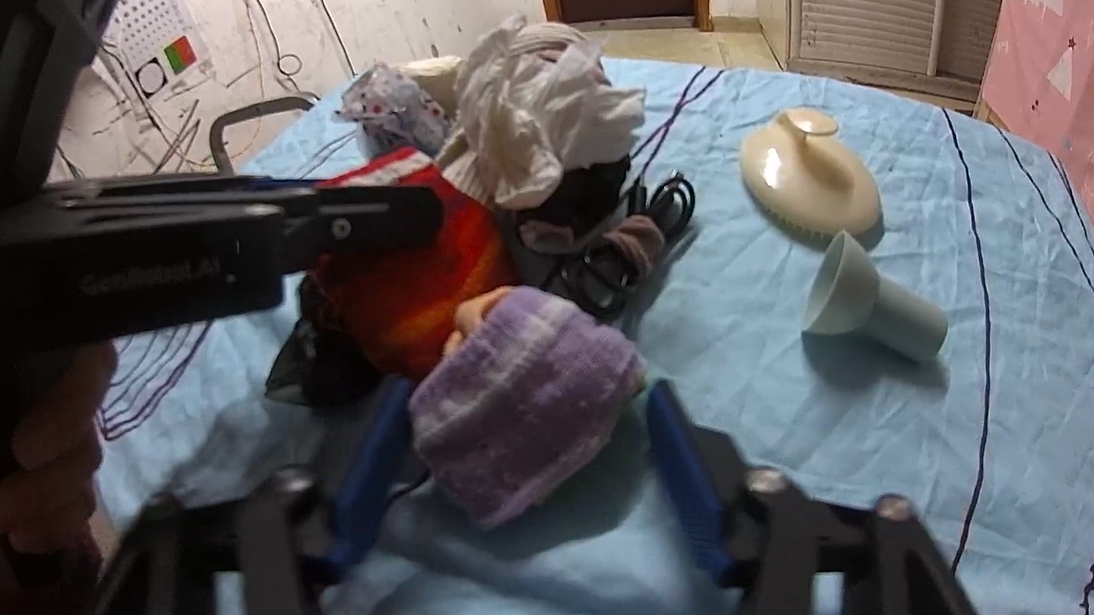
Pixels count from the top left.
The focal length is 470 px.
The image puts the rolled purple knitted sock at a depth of 10.1cm.
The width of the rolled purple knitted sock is 5.4cm.
